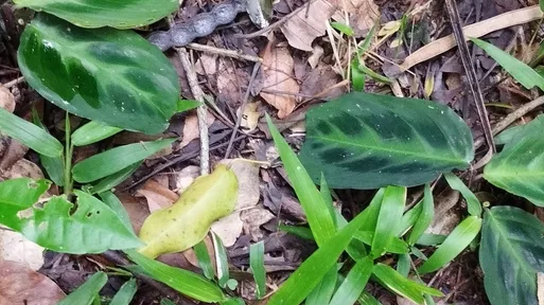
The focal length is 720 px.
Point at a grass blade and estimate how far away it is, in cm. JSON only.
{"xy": [312, 271], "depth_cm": 51.3}
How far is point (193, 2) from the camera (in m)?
0.575
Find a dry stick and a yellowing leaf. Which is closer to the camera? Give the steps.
Dry stick: at (453, 7), depth ≈ 58.6 cm
Yellowing leaf: at (190, 214), depth ≈ 52.1 cm
Depths: 52.1 < 58.6
Closer to the camera: yellowing leaf
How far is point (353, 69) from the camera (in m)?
0.569
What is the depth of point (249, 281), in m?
0.546
